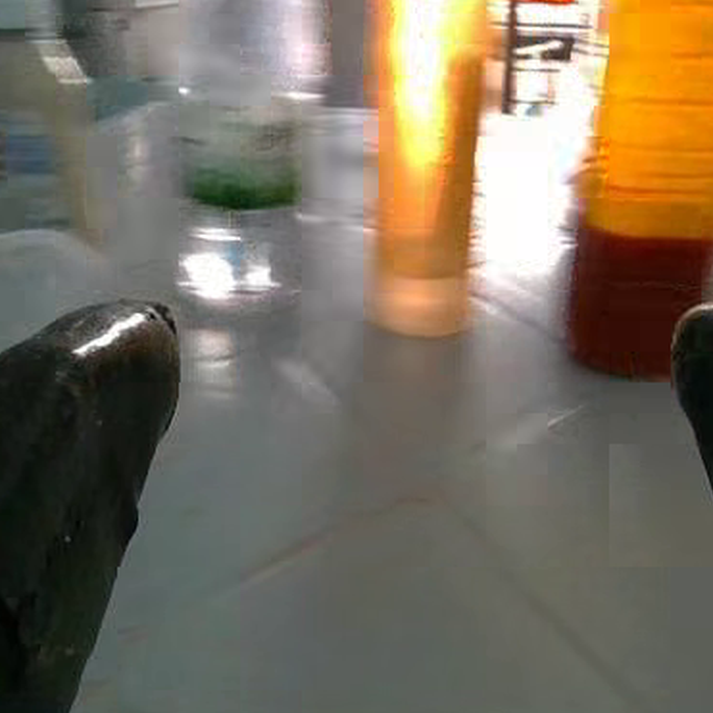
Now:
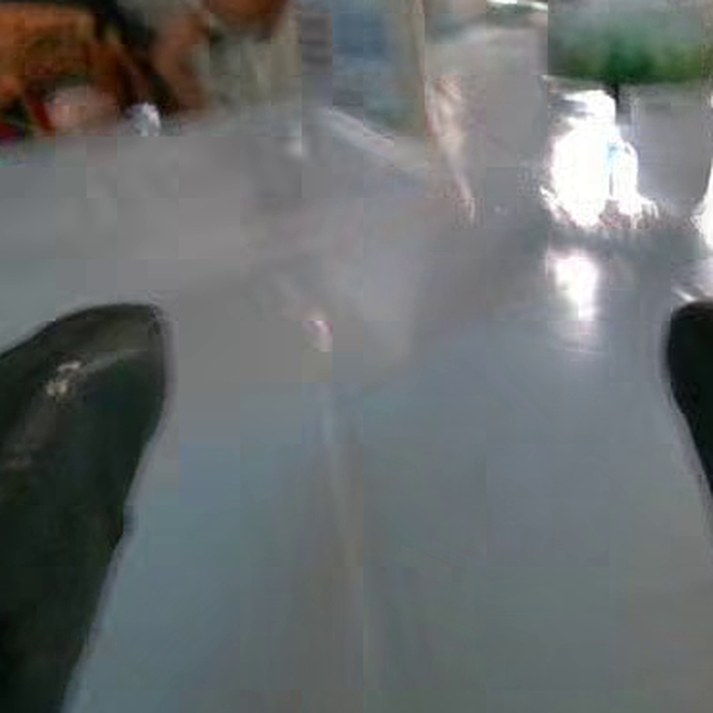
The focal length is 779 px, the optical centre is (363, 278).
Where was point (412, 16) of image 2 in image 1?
[72, 143]
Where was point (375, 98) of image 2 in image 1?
[44, 210]
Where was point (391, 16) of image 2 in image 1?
[53, 143]
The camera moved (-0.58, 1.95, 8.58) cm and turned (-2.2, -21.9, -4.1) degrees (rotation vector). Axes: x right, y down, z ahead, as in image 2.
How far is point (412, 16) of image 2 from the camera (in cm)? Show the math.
Same point in image 1: (72, 143)
Lens distortion: small
Corrected for the turn = (72, 143) rotated by (2.2, 21.9, 4.1) degrees = (392, 112)
Parallax in y = 112 - 16 = 96 px
Pixels from centre = 112 - 278 = -166 px
Depth = (focal length * move down - pixels from centre * move ahead) / parallax = (779 * 1.95 - (-166) * 8.58) / 96 = (1519.05 - (-1424.28)) / 96 = 2943.33 / 96 = 30.7 cm
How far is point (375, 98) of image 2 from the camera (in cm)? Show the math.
Same point in image 1: (44, 210)
Lens distortion: small
Corrected for the turn = (44, 210) rotated by (2.2, 21.9, 4.1) degrees = (363, 175)
Parallax in y = 175 - 98 = 77 px
Pixels from centre = 175 - 278 = -103 px
Depth = (focal length * move down - pixels from centre * move ahead) / parallax = (779 * 1.95 - (-103) * 8.58) / 77 = (1519.05 - (-883.74)) / 77 = 2402.79 / 77 = 31.2 cm
